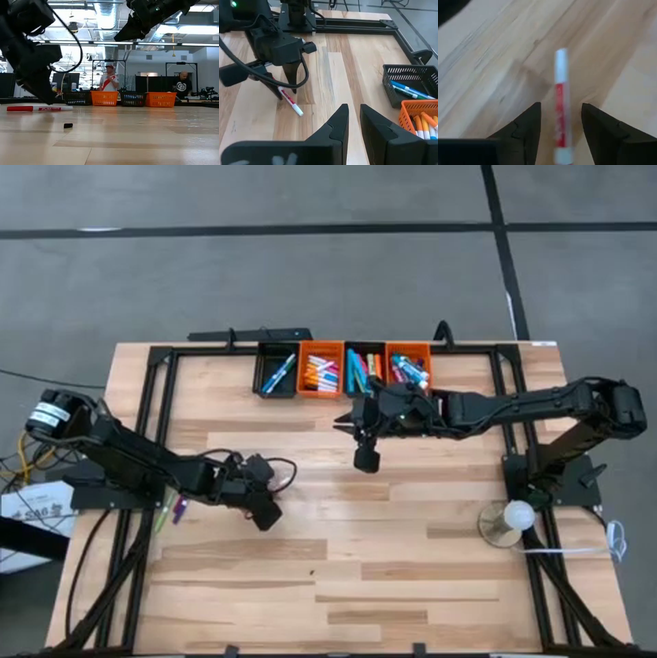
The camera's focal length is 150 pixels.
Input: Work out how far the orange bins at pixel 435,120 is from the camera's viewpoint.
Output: 32.0 centimeters
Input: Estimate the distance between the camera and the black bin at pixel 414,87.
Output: 39.7 centimeters
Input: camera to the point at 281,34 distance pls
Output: 26.5 centimeters
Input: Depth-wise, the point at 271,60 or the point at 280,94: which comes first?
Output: the point at 271,60
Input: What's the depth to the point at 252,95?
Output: 34.8 centimeters
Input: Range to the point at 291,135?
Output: 29.6 centimeters
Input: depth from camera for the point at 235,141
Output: 28.4 centimeters
